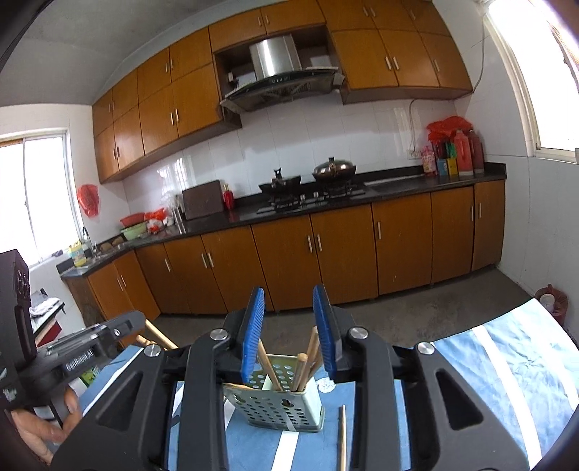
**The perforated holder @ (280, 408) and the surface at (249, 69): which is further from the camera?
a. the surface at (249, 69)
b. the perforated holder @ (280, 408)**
a

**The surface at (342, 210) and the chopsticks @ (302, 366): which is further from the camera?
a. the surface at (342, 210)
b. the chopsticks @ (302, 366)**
a

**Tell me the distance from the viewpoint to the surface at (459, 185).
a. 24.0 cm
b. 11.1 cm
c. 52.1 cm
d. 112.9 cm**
d

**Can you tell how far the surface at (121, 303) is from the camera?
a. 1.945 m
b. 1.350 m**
b

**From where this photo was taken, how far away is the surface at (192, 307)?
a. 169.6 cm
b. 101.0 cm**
a

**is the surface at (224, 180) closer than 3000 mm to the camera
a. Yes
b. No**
a

